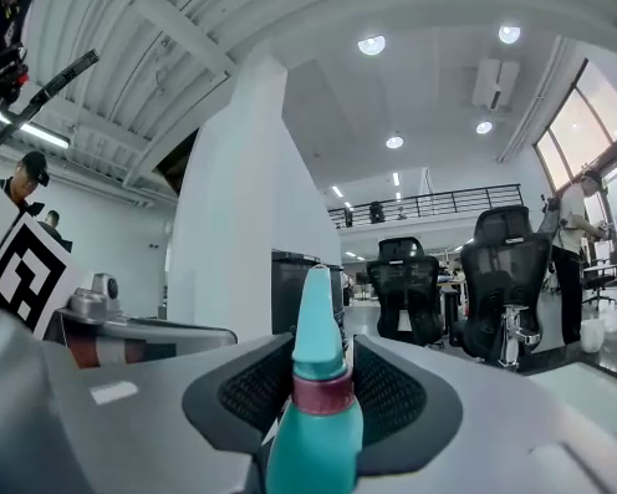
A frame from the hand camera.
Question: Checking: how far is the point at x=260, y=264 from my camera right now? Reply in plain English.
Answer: 0.77 meters from the camera.

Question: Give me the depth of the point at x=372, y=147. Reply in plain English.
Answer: Depth: 5.33 meters.

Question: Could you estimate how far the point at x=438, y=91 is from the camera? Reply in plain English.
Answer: The depth is 3.02 meters.

